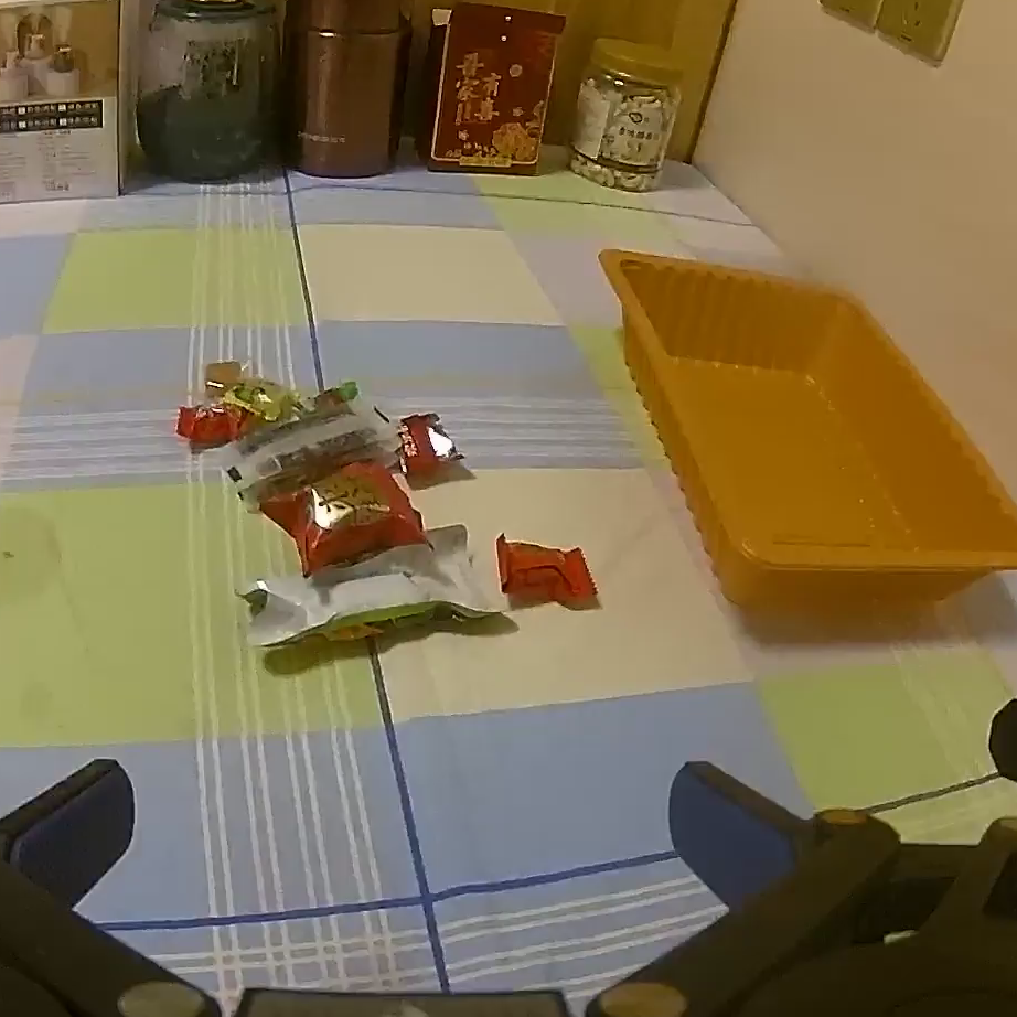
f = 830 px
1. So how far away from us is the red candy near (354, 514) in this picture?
33.4 cm.
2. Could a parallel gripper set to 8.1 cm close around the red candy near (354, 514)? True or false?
True.
